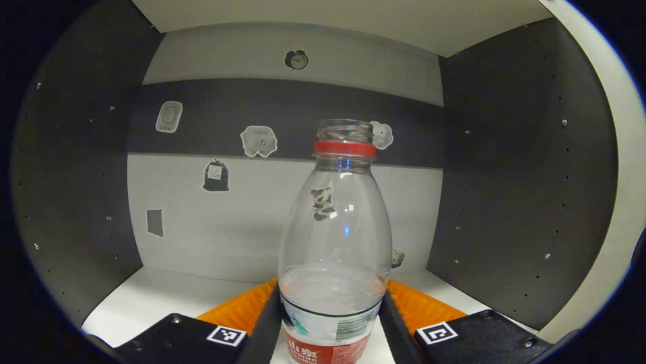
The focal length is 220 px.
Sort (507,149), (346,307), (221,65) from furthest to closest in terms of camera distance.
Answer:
(221,65) → (507,149) → (346,307)

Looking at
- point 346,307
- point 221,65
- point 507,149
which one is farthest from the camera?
point 221,65

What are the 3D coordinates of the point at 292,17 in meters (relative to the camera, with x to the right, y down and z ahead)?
(-0.044, -0.255, 0.212)

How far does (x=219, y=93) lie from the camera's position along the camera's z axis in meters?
0.234

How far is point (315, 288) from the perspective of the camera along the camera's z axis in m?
0.092

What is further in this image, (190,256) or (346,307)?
(190,256)

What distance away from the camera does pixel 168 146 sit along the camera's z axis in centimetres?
23.4

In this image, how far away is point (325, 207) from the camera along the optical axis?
0.315 ft

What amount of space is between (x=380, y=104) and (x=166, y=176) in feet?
1.040

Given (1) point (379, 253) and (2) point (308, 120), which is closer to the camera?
(1) point (379, 253)

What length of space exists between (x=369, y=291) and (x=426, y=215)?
0.272 metres

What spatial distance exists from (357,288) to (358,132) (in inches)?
3.35

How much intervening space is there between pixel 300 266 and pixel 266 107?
22.4cm

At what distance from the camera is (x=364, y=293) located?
9.3 cm

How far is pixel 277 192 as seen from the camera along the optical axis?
27.1 cm

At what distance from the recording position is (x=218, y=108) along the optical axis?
238 mm

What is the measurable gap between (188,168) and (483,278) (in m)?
0.418

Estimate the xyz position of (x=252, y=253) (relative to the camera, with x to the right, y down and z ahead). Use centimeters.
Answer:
(-10.2, 11.7, 28.4)

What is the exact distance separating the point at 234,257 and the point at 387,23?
1.424 ft

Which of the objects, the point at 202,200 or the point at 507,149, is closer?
the point at 507,149

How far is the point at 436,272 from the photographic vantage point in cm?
30.2

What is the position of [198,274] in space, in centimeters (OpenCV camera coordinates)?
(-20.5, 17.4, 28.1)

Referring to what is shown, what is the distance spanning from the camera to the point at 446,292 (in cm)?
24.3
